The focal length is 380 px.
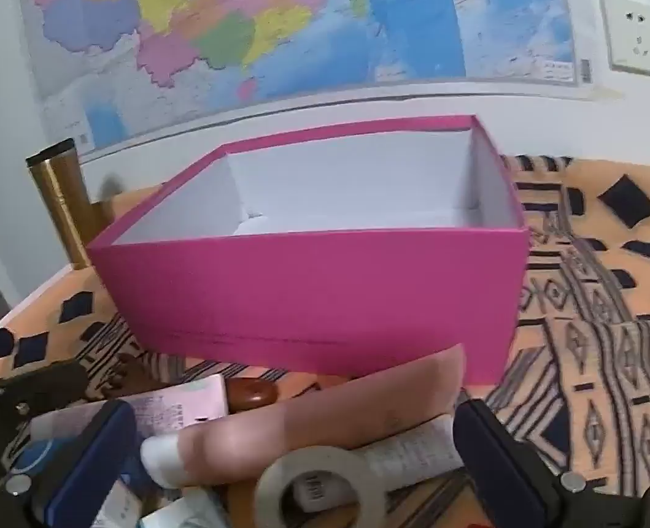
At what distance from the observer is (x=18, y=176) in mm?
728

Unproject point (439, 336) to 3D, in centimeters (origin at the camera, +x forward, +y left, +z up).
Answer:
(19.5, -6.2, -3.8)

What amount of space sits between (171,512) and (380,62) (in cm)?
44.7

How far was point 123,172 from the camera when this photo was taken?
23.48 inches

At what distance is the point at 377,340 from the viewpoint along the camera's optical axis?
20.9 centimetres

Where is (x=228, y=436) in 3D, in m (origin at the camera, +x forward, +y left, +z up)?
(0.159, 0.044, -0.080)

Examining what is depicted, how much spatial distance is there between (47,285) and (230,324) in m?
0.423

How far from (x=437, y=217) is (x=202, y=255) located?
0.872ft

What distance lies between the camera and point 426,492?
0.508ft

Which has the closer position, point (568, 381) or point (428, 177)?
point (568, 381)

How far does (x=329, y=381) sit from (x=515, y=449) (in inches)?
6.58

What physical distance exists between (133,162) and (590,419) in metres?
0.689

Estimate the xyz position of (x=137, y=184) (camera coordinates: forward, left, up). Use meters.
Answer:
(0.602, 0.327, 0.147)

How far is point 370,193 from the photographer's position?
0.414 metres

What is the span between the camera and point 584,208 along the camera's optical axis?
1.122 feet

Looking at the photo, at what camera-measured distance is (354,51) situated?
38.6 cm

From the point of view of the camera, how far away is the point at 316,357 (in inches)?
9.14

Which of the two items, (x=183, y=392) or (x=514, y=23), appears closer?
(x=183, y=392)

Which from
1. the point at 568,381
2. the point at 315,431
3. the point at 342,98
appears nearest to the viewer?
the point at 315,431

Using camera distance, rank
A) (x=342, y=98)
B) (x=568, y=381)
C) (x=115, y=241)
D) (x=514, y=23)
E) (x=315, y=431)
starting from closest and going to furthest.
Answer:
(x=315, y=431), (x=568, y=381), (x=115, y=241), (x=514, y=23), (x=342, y=98)

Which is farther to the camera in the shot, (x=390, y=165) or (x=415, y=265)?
(x=390, y=165)

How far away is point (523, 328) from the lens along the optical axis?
23.8cm

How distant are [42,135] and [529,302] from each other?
904 mm
